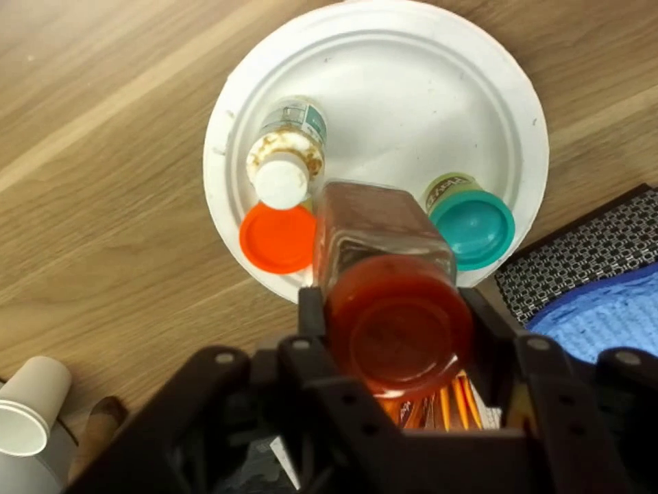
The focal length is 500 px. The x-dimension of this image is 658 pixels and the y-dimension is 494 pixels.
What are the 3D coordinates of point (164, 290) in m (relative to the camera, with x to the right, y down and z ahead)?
(-0.134, 0.035, 0.402)

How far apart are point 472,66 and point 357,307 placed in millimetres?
205

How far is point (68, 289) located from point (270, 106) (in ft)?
0.768

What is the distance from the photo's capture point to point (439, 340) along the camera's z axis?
14.6 cm

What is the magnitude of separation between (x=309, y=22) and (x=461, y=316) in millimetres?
203

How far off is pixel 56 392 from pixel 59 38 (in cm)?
29.4

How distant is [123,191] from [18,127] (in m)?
0.080

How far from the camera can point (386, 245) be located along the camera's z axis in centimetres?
16.7

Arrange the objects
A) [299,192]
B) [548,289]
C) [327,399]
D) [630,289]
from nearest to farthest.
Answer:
[327,399] → [299,192] → [630,289] → [548,289]

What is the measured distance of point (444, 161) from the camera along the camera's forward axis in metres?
0.339

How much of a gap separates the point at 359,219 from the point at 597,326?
0.197 metres

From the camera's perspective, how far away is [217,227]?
34.6 cm

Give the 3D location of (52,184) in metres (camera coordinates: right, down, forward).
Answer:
(-0.202, -0.046, 0.356)

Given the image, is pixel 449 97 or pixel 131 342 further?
pixel 131 342

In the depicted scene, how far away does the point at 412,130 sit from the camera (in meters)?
0.329

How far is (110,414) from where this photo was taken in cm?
45.2

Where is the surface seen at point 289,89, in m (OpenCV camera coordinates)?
(-0.025, -0.099, 0.315)

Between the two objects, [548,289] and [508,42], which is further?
[548,289]

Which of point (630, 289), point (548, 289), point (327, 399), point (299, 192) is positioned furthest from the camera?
point (548, 289)

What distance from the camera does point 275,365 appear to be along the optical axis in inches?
4.83

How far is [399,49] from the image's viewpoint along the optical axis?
0.976 ft

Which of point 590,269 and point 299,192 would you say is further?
point 590,269

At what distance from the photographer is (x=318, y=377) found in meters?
0.108
